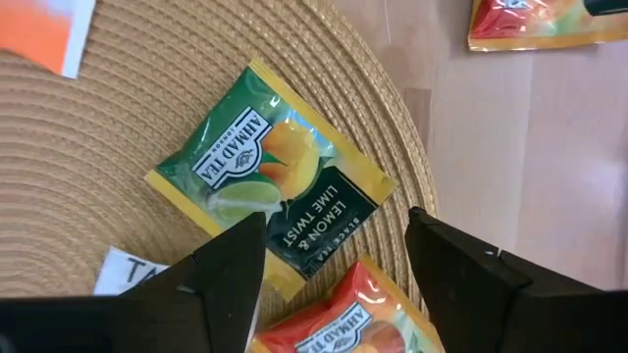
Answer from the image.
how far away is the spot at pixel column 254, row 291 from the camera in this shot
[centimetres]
9.0 cm from the camera.
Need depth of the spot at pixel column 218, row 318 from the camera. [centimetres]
Its depth is about 6.5 cm.
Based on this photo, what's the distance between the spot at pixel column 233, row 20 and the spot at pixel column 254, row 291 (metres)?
Approximately 0.103 m.
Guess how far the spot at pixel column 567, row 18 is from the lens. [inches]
Close to 5.0 in.
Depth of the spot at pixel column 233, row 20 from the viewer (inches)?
Somewhere near 5.0 in.
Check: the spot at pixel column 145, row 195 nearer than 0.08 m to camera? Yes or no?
No
